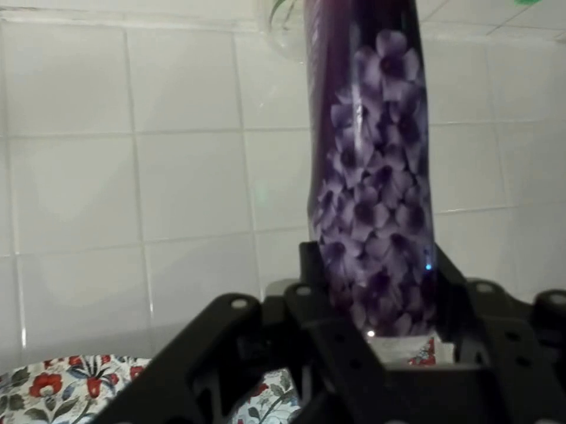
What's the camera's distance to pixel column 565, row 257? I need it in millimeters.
567 mm.
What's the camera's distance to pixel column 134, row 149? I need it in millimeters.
433 mm.
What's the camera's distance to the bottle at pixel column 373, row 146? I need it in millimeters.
134 mm.
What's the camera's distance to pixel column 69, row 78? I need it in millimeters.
423 mm.
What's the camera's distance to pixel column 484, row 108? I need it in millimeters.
551 mm.
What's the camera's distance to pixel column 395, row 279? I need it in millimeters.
132 mm.
